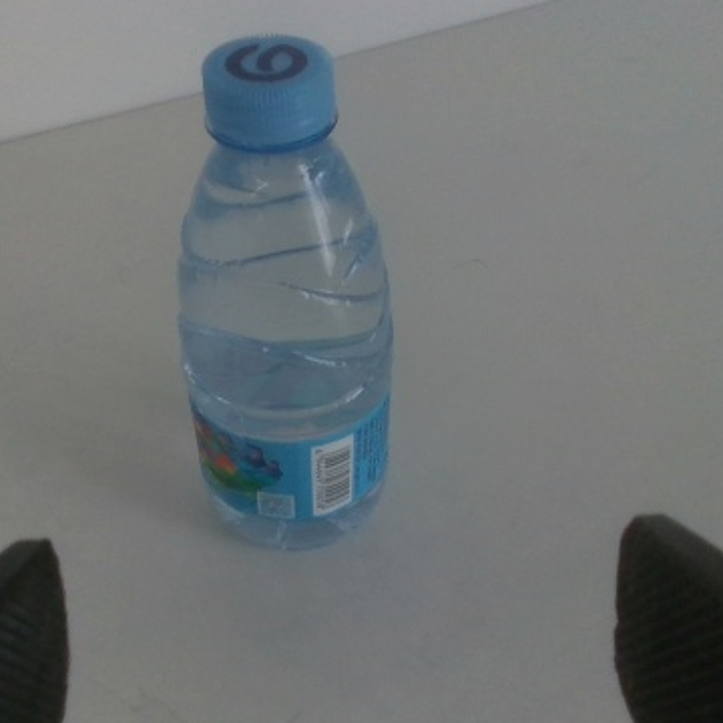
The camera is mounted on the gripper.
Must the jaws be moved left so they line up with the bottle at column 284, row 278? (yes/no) yes
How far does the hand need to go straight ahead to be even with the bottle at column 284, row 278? about 124mm
